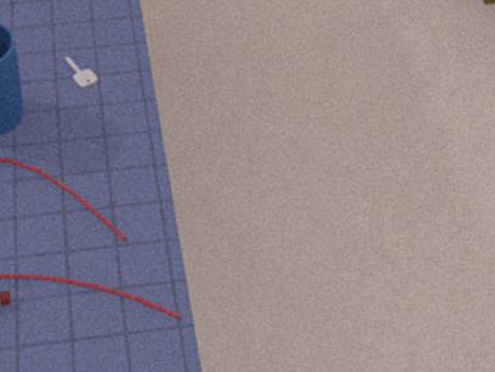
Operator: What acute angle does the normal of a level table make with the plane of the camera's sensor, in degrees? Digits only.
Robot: 50
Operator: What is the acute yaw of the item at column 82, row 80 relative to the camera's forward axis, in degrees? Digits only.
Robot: 41
